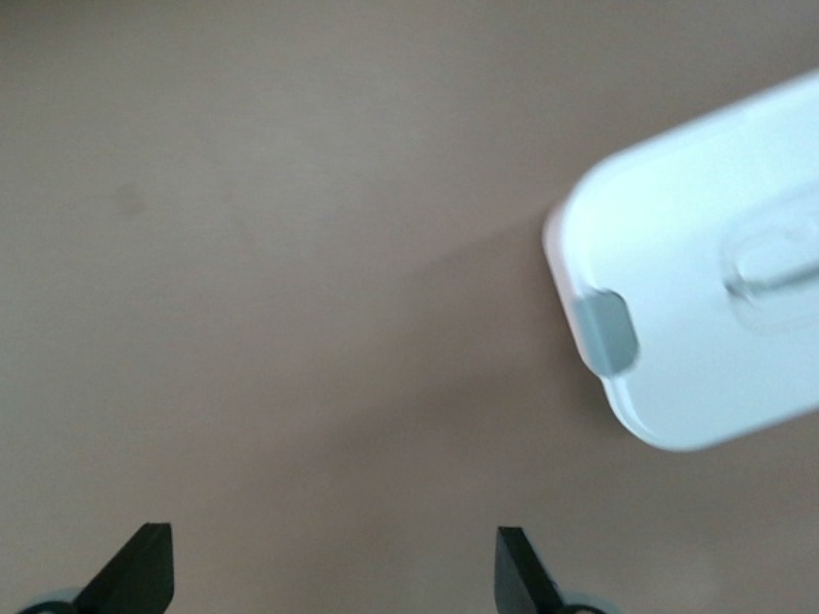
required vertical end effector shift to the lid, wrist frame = Up by 10.4 centimeters
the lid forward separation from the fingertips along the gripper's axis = 25.3 centimeters
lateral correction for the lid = Right by 24.3 centimeters
